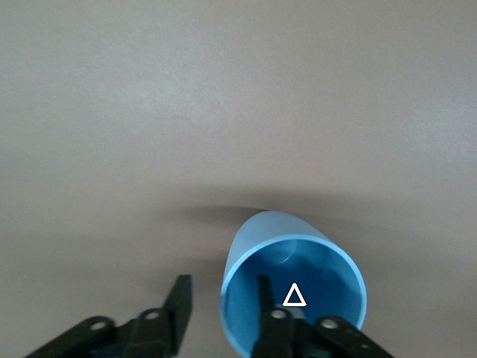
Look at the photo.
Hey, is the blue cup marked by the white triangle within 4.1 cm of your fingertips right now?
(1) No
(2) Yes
(1)

